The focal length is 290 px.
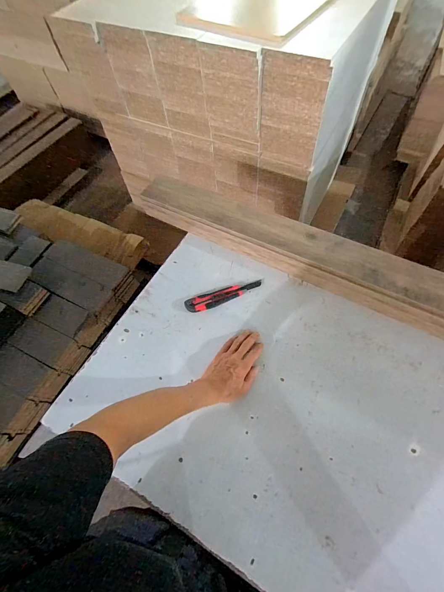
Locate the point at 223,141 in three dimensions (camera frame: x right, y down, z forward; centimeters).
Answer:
(0.6, -58.2, 110.5)

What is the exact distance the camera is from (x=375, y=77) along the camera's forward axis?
1.736 metres

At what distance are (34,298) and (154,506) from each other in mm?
928

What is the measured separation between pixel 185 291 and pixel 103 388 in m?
0.283

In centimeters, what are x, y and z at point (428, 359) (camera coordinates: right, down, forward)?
(43.8, 13.5, 62.3)

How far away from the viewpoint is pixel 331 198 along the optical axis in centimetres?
176.6

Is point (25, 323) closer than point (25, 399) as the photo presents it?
No

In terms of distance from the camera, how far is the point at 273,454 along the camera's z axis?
0.550 meters

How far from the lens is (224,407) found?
592 mm

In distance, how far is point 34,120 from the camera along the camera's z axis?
2.230 m

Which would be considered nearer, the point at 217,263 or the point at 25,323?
the point at 217,263

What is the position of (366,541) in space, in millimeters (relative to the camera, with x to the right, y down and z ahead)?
(239, 408, 488)

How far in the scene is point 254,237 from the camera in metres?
0.716

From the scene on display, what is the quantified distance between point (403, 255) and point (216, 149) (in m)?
1.057

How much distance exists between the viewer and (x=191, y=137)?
1185 millimetres

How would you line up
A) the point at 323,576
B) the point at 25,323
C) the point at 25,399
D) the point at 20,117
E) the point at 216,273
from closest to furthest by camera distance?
the point at 323,576, the point at 216,273, the point at 25,399, the point at 25,323, the point at 20,117

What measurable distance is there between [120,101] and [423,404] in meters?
1.484

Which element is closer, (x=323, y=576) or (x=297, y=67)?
(x=323, y=576)

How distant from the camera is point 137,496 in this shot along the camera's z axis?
530 mm

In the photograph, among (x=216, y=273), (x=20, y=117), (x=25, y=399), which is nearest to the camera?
(x=216, y=273)

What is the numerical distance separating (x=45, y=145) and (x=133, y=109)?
0.996 metres

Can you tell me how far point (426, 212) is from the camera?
4.262 ft

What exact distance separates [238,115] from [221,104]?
0.220 feet
